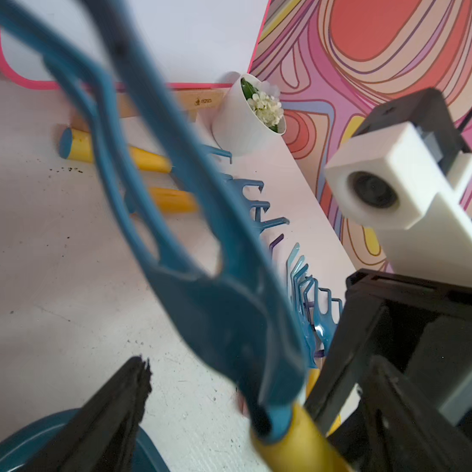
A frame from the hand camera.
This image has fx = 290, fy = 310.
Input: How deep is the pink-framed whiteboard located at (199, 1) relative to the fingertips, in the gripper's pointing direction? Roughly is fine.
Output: 0.28 m
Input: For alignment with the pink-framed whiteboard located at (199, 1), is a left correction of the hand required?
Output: Yep
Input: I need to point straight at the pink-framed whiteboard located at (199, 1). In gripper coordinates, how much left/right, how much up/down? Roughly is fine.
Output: 0.05 m to the left, 0.13 m up
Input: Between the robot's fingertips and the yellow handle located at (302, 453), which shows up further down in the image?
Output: The yellow handle located at (302, 453)
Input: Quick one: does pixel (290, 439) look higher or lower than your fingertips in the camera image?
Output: Lower
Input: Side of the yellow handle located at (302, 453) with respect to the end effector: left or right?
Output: Right
